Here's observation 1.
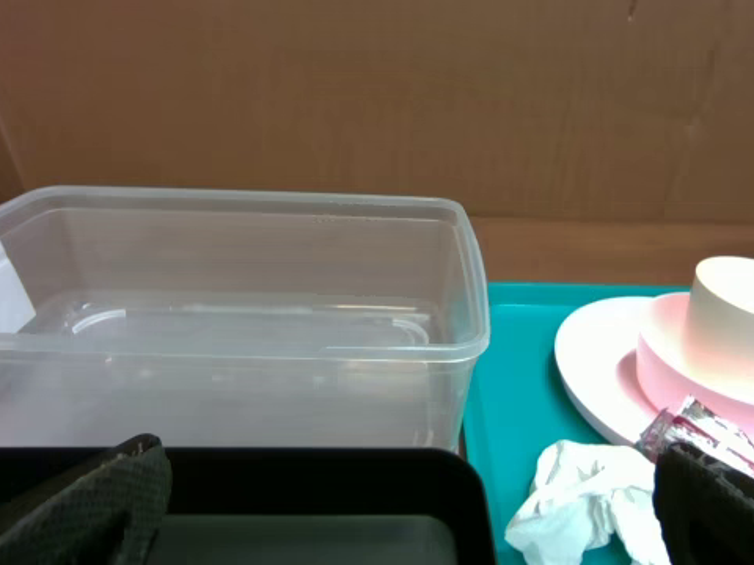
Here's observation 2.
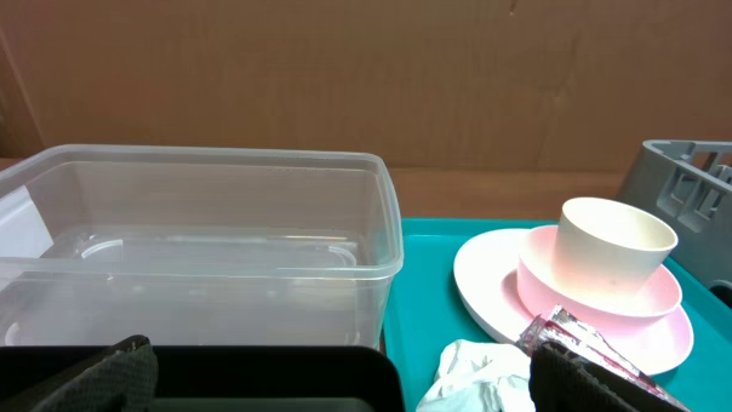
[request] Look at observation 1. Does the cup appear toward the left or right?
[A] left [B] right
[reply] [B] right
